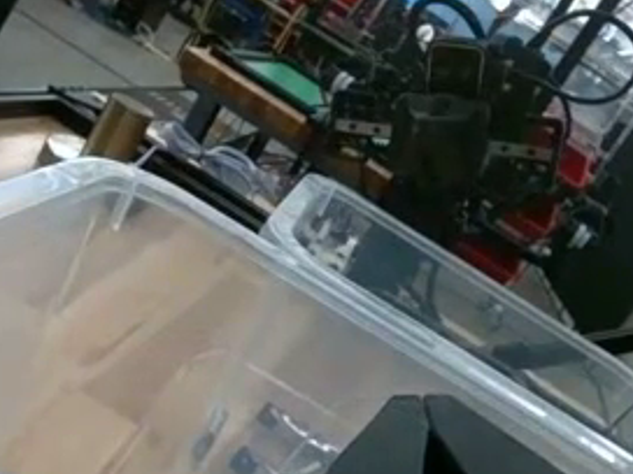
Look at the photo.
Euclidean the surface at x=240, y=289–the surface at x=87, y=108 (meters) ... 0.57
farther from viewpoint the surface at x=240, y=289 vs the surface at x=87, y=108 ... surface at x=87, y=108
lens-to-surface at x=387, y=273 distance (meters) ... 0.44
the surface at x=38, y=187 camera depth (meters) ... 0.22
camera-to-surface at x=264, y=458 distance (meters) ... 0.32
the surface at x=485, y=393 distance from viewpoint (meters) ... 0.28
